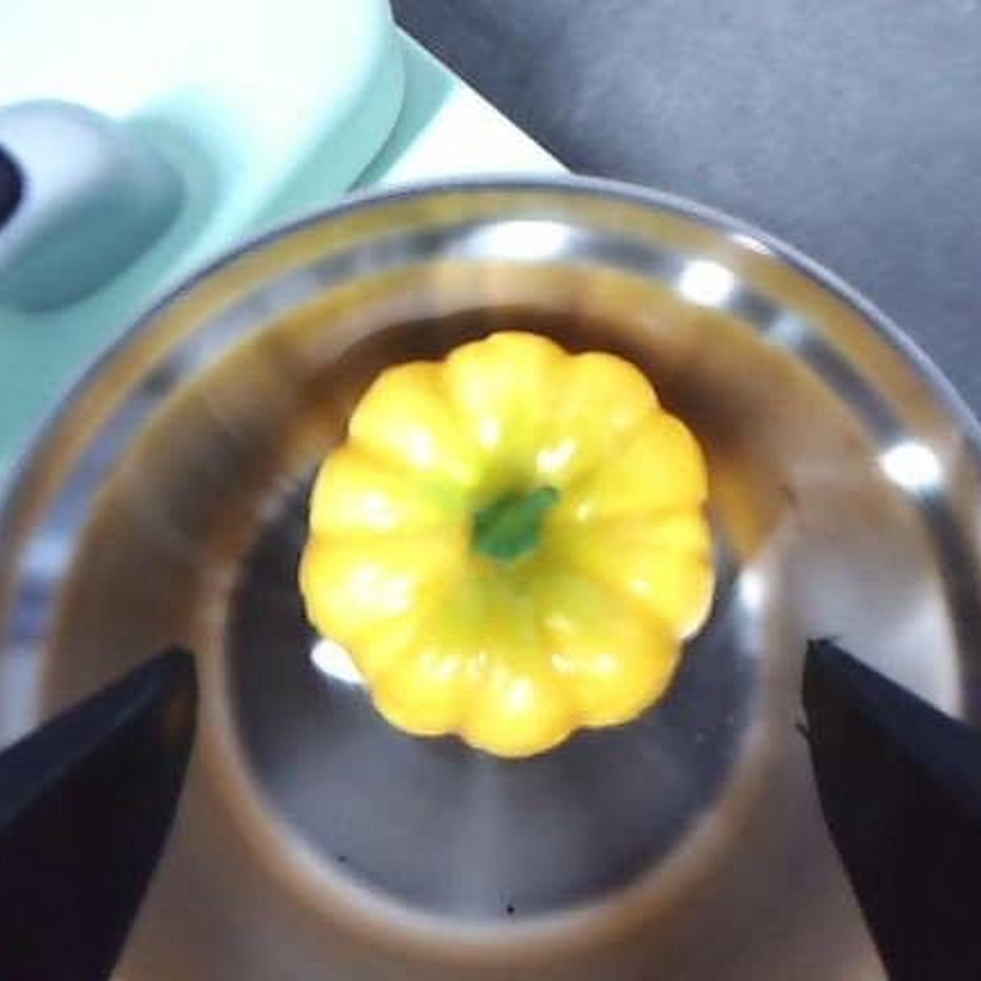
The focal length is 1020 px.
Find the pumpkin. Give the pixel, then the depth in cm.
507,541, 17 centimeters
